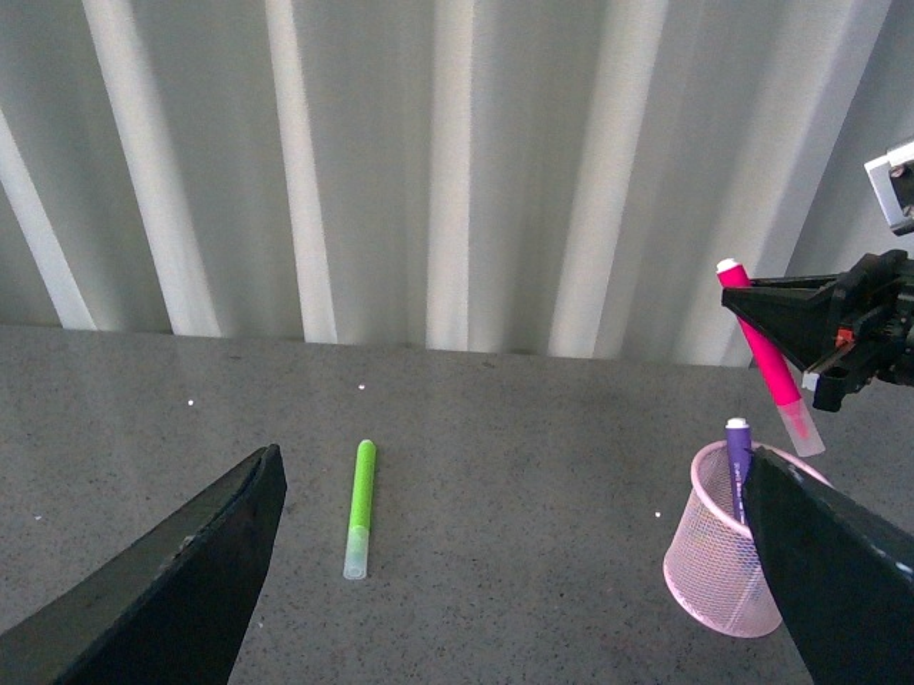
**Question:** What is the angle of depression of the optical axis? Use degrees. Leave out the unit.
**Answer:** 30

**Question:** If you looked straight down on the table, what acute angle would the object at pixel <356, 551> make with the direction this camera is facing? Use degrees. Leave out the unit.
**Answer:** 5

